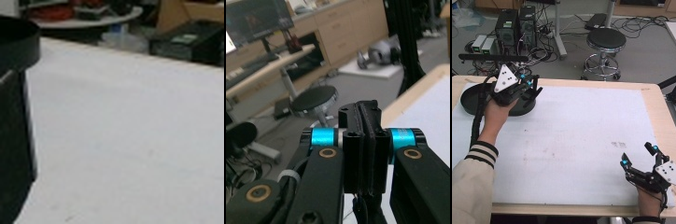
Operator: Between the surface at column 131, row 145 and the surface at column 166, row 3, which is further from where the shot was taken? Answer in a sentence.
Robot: Measured from the camera, the farther of the surface at column 166, row 3 and the surface at column 131, row 145 is the surface at column 166, row 3.
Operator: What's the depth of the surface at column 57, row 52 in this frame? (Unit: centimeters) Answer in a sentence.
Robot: Judging by eye, the surface at column 57, row 52 is 57.2 cm from the camera.
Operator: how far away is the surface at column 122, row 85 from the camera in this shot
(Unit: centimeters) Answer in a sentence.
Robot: Looking through the camera, the surface at column 122, row 85 is about 47.2 cm away.
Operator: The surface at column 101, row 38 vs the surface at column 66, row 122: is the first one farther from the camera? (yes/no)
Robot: yes
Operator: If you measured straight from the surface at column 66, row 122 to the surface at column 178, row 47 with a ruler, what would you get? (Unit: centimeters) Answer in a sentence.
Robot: distance from the surface at column 66, row 122 to the surface at column 178, row 47 is roughly 134.8 cm
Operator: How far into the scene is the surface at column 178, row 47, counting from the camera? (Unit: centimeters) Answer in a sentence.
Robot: The picture puts the surface at column 178, row 47 at a depth of 170.0 cm.
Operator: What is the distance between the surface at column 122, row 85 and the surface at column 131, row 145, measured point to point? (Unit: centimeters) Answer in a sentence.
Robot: The distance of the surface at column 122, row 85 from the surface at column 131, row 145 is about 12.5 cm.
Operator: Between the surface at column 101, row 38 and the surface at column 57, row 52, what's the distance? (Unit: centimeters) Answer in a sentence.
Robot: The 3D distance between the surface at column 101, row 38 and the surface at column 57, row 52 comes to 248.2 cm.
